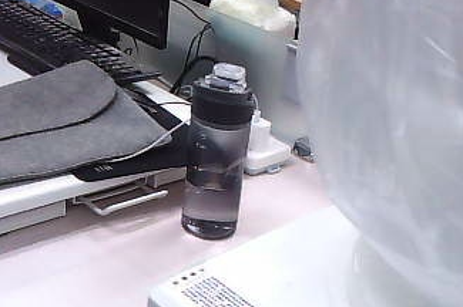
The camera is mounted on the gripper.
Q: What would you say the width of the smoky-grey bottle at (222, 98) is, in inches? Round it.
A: 3
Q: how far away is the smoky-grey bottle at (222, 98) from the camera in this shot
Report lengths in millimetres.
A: 701
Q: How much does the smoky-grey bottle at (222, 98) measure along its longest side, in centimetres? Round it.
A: 21
